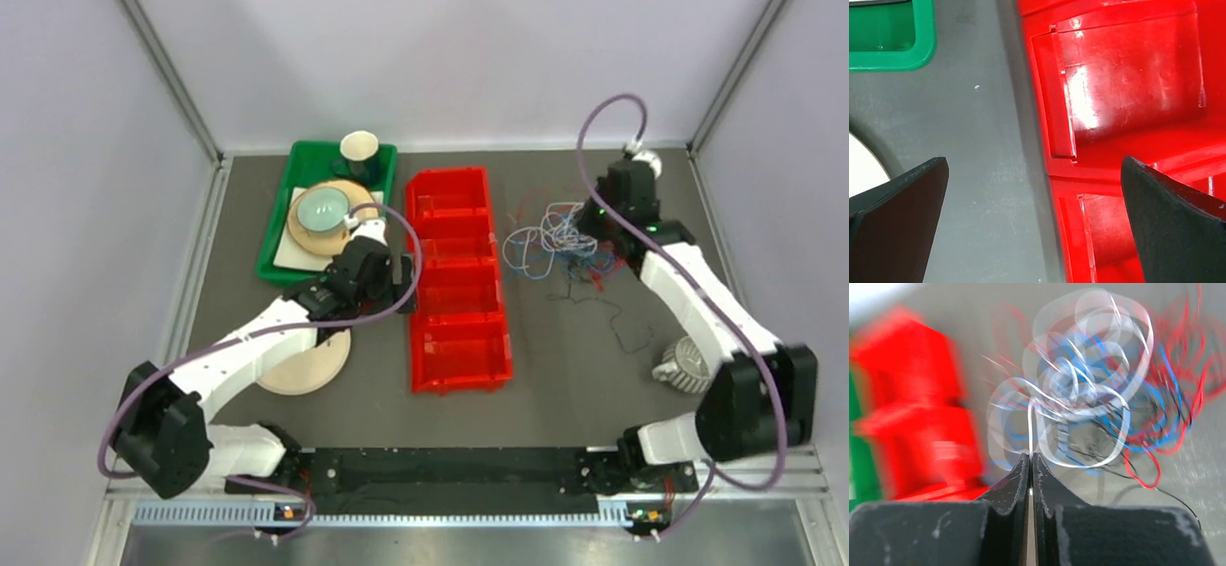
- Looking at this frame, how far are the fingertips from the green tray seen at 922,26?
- 0.106 m, roughly.
